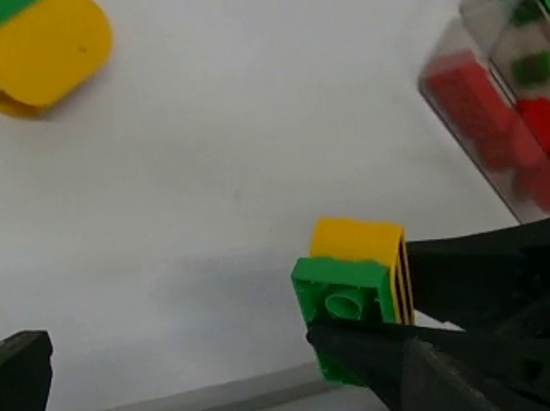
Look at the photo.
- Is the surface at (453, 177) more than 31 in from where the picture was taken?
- No
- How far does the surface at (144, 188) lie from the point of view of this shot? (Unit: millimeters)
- 351 mm
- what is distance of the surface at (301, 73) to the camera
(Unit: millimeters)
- 420 mm
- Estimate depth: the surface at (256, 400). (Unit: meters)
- 0.387 m
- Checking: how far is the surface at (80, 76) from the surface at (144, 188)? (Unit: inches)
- 2.8 in
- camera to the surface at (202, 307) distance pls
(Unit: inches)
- 14.4 in
